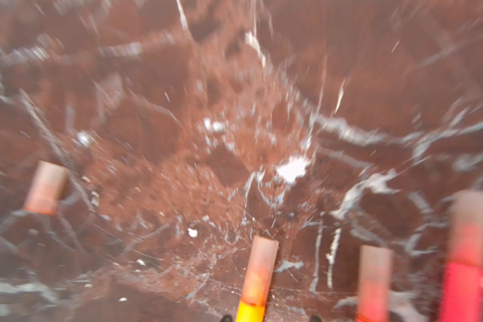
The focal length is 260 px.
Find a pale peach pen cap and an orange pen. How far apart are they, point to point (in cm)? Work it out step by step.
Pale peach pen cap: at (51, 174), depth ≈ 20.5 cm
Orange pen: at (249, 319), depth ≈ 14.8 cm
Difference across the image ≈ 17.5 cm
Depth difference = 20.5 − 14.8 = 5.7 cm
Straight-line distance = √(difference across the image² + depth difference²) = √(17.5² + 5.7²) = 18.4 cm
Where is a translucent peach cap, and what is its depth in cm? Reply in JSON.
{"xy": [259, 269], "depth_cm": 15.3}
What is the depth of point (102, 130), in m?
0.21
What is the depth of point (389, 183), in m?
0.16
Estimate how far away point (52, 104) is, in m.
0.23
